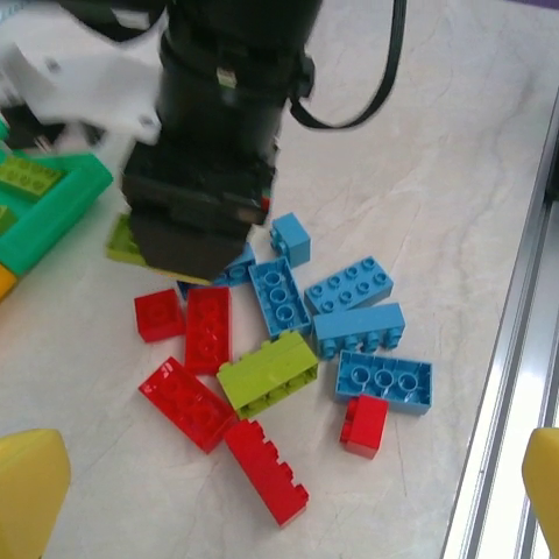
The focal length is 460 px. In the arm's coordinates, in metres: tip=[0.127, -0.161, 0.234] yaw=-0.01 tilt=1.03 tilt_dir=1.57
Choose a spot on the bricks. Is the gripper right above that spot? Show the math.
Bricks: at (267, 373)
Going straight down, the gripper lands at: (302, 533)
Gap right in the image ≈ -0.021 m
Gap up in the image ≈ 0.094 m
Image right, in the arm's axes = (cos(yaw), sin(yaw)) = (cos(-0.01), sin(-0.01)) = (1.000, -0.010)
Image up, in the arm's axes = (-sin(yaw), cos(yaw)) = (0.010, 1.000)
Move = gap right × image right + gap up × image up = -0.021 × (1.000, -0.010) + 0.094 × (0.010, 1.000) = (-0.020, 0.094) m
Target = tip + move = (0.127, -0.161) + (-0.020, 0.094) = (0.107, -0.067) m
Distance to move = √((-0.020)² + 0.094²) = 0.096 m
Lined up (within 0.02 m)? 0.096 ≥ 0.02, so no
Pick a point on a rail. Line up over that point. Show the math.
Rail: at (533, 349)
Going straight down, the gripper lands at: (302, 533)
Gap right in the image ≈ 0.178 m
Gap up in the image ≈ 0.121 m
Image right, in the arm's axes = (cos(yaw), sin(yaw)) = (cos(-0.01), sin(-0.01)) = (1.000, -0.010)
Image up, in the arm's axes = (-sin(yaw), cos(yaw)) = (0.010, 1.000)
Move = gap right × image right + gap up × image up = 0.178 × (1.000, -0.010) + 0.121 × (0.010, 1.000) = (0.179, 0.119) m
Target = tip + move = (0.127, -0.161) + (0.179, 0.119) = (0.306, -0.042) m
Distance to move = √(0.179² + 0.119²) = 0.215 m
Already lined up (within 0.02 m)? 0.215 ≥ 0.02, so no
